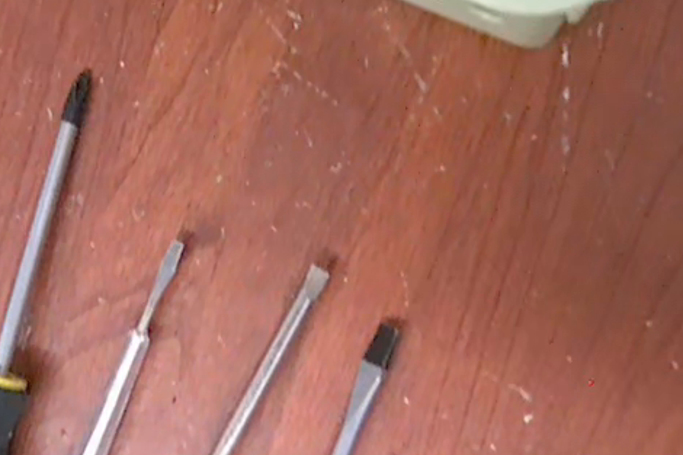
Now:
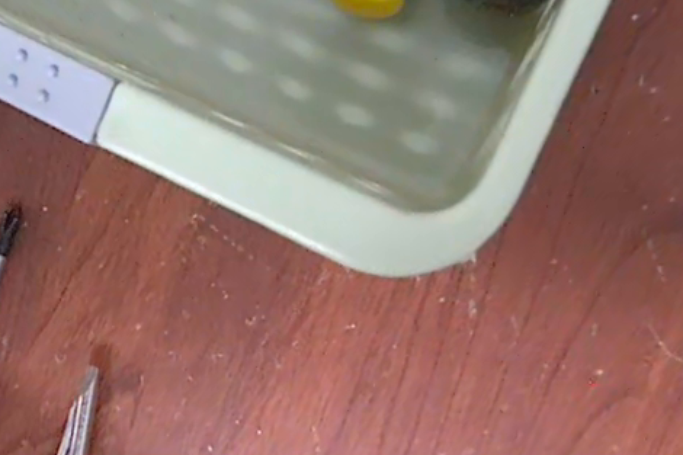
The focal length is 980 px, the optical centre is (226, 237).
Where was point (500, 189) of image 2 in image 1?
out of view
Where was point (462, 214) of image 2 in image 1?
out of view
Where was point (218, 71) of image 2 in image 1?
out of view
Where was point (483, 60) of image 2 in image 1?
out of view
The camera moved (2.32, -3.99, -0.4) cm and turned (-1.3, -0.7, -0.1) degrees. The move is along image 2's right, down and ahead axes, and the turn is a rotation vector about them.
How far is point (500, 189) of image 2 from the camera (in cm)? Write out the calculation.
Match in image 1: out of view, so can't triangulate
Depth by eye ≈ 14.5 cm
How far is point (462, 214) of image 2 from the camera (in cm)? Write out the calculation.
Match in image 1: out of view, so can't triangulate
Depth by eye ≈ 14.6 cm
